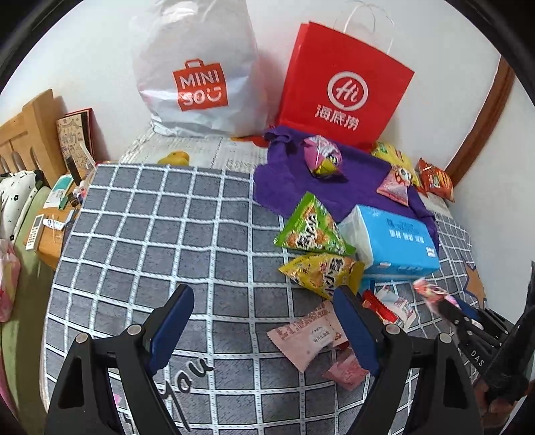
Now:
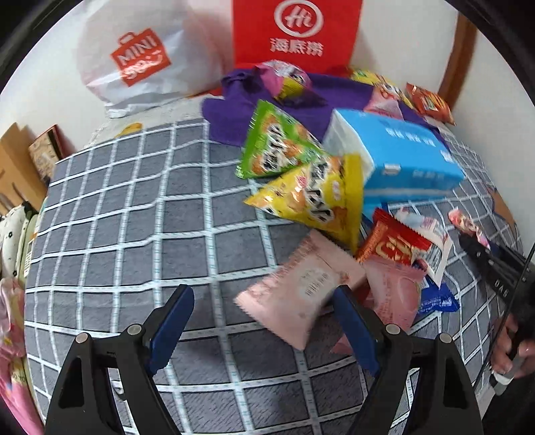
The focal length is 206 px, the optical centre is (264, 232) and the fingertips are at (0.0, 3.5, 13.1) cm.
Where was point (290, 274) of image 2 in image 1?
[307, 326]
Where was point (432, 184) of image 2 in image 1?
[413, 272]
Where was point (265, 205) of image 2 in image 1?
[294, 276]
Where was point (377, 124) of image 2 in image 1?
[384, 224]
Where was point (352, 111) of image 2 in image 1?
[369, 209]
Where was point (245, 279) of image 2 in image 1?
[273, 323]
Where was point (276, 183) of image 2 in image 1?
[305, 262]
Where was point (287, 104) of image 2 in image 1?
[318, 177]
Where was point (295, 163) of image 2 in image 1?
[320, 248]
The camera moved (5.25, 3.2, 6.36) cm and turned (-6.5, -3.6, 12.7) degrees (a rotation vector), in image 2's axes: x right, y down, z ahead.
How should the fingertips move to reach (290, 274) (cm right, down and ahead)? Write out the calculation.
Match in image 1: (307, 326)
Lens distortion: too large to triangulate
Depth ≈ 12.9 cm
Right of the camera = (x − centre x) × depth / focal length = (290 − 264) × 12.9 / 206 = 1.6 cm
Down from the camera = (y − centre y) × depth / focal length = (274 − 232) × 12.9 / 206 = 2.6 cm
From the fingertips = (right, down, depth) − fingertips = (1.6, 2.6, 12.9) − (0.0, 3.5, 13.1) = (1.6, -0.9, -0.2) cm
Would the fingertips close on that exact spot? yes
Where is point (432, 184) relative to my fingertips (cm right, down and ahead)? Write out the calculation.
Match in image 1: (413, 272)
Lens distortion: too large to triangulate
Depth ≈ 15.7 cm
Right of the camera ≈ 17.7 cm
Down from the camera ≈ -5.1 cm
From the fingertips = (right, down, depth) − fingertips = (17.7, -5.1, 15.7) − (0.0, 3.5, 13.1) = (17.7, -8.6, 2.6) cm
Would the fingertips close on that exact spot? no
